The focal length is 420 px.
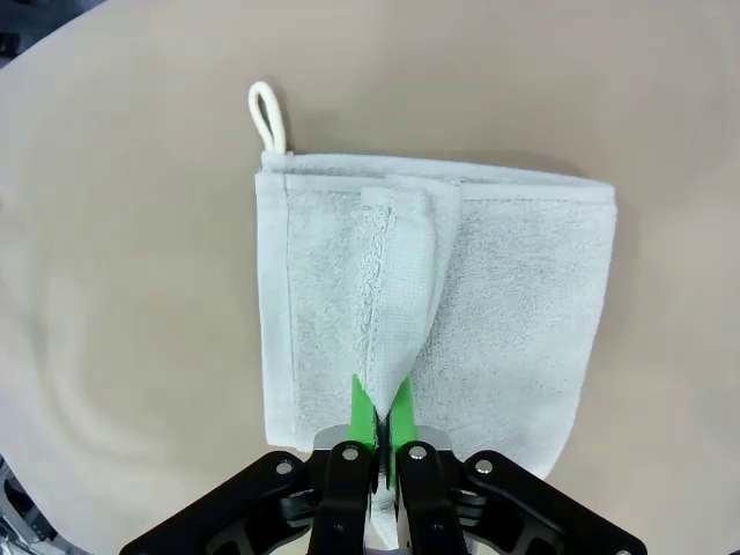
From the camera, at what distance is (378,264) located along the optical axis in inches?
5.38

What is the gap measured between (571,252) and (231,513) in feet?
0.504

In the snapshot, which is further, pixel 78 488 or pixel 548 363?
pixel 78 488

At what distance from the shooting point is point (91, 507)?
1.252 feet

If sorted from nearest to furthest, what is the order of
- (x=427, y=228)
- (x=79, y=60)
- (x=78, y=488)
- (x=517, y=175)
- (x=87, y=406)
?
(x=427, y=228) < (x=517, y=175) < (x=79, y=60) < (x=87, y=406) < (x=78, y=488)

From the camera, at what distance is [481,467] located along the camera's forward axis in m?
0.096

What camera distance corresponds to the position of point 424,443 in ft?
0.341

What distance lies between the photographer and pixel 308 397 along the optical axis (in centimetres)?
21.2

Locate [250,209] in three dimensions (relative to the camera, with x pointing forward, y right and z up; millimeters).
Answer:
(214, -65, 41)

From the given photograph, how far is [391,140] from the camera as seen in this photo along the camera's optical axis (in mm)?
193

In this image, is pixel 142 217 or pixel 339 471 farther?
pixel 142 217

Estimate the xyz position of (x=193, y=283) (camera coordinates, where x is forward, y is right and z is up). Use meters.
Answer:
(0.236, -0.107, 0.002)

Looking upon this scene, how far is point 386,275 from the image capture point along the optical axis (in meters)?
0.136

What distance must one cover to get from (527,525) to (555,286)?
0.357 feet

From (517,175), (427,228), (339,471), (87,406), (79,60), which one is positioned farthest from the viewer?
(87,406)

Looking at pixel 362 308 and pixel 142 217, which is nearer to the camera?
pixel 362 308

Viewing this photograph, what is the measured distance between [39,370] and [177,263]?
22.2cm

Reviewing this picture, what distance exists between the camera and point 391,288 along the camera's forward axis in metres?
0.136

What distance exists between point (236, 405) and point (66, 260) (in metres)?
0.162

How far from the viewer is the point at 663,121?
0.168m

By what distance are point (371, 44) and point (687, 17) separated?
17.6 cm

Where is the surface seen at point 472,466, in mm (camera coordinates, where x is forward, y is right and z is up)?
(96, 25, -45)

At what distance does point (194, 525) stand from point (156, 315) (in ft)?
0.666
